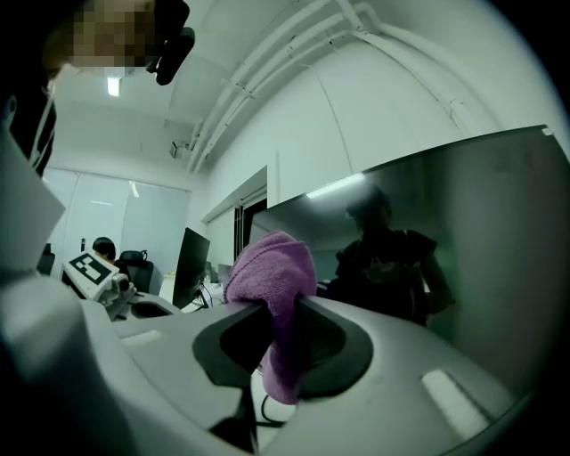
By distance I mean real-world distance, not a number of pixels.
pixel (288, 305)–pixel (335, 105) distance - 101.5 cm.
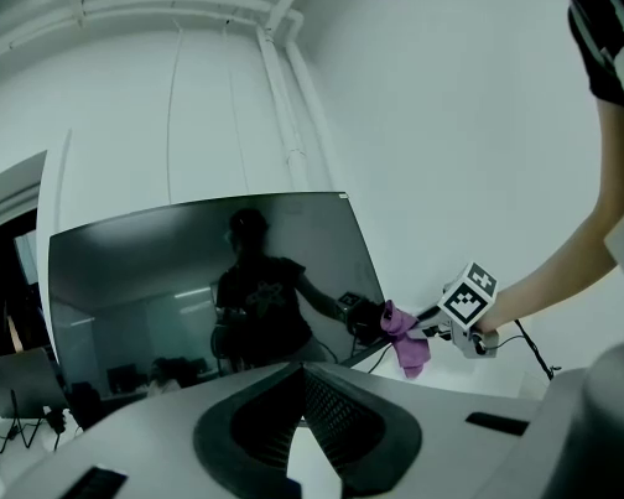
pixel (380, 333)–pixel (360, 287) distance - 10.9 cm.
